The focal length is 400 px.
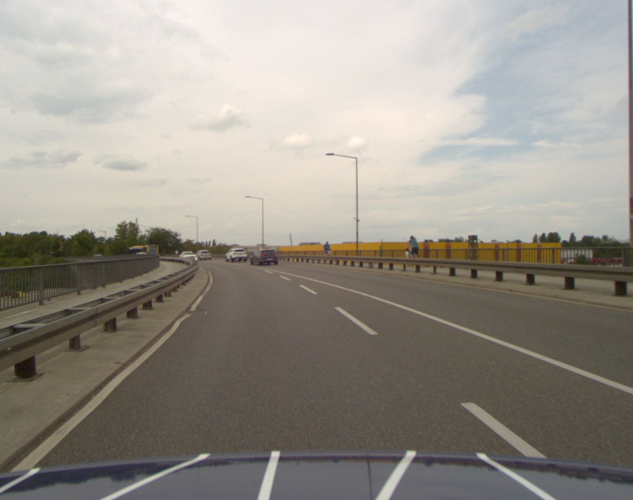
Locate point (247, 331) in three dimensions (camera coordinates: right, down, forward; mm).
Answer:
(-1420, 1624, 7828)

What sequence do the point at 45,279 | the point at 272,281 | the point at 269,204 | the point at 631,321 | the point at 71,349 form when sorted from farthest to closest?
the point at 269,204 → the point at 272,281 → the point at 45,279 → the point at 631,321 → the point at 71,349

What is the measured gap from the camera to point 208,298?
1315 cm

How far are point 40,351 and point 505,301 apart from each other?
10195 mm

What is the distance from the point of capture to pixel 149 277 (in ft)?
68.3

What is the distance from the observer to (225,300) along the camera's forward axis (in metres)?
12.9

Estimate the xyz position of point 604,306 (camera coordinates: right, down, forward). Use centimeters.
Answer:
(600, 120, 916)

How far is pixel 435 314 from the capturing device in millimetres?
9072

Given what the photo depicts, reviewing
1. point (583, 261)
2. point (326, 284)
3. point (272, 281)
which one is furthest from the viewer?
point (272, 281)

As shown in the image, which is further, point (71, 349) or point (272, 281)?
point (272, 281)

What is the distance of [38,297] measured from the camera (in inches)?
362

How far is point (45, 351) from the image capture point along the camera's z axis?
424 cm

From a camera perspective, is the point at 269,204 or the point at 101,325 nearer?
the point at 101,325

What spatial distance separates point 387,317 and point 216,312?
4469mm

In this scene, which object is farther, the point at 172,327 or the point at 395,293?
the point at 395,293

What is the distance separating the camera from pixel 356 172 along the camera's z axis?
3260 cm

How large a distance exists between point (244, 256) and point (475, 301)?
37269 millimetres

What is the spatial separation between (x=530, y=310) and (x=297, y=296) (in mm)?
6374

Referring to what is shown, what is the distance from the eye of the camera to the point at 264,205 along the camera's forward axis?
56.3m

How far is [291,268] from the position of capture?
28.9 meters

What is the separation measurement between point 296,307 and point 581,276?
22.2 ft

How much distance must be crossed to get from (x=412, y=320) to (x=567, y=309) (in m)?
3.47

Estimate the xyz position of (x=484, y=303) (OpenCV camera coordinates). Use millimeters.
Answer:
(4053, 1334, 10368)
